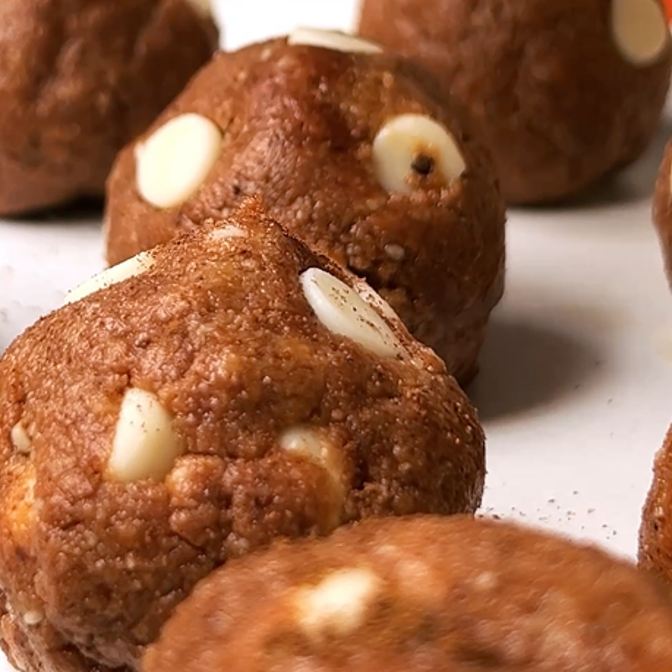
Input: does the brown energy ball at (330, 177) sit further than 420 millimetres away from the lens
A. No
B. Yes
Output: A. No
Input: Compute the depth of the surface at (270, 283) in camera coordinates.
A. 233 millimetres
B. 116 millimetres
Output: A. 233 millimetres
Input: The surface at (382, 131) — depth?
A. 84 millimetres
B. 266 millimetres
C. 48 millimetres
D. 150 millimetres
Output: B. 266 millimetres
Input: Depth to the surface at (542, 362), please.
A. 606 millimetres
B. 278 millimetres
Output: B. 278 millimetres
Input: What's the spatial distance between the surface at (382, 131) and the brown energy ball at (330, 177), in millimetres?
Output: 8 millimetres.
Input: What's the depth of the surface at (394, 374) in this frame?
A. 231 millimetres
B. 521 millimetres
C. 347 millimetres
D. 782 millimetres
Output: A. 231 millimetres
